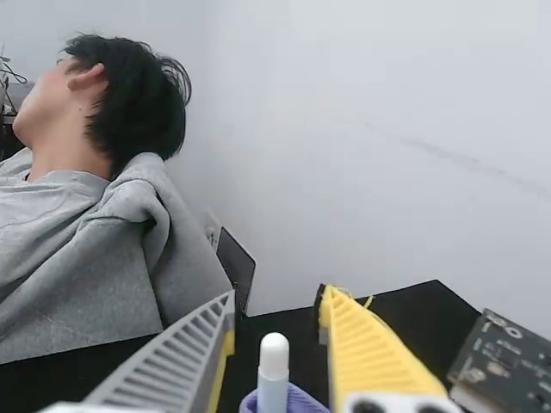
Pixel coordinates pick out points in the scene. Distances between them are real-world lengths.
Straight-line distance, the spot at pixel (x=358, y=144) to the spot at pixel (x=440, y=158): 7.6 in.
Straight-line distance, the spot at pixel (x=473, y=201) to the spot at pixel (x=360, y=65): 14.3 in.
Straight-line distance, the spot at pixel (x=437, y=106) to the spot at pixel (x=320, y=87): 12.3 in.
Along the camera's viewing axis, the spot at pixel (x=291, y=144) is 40.7 in out.
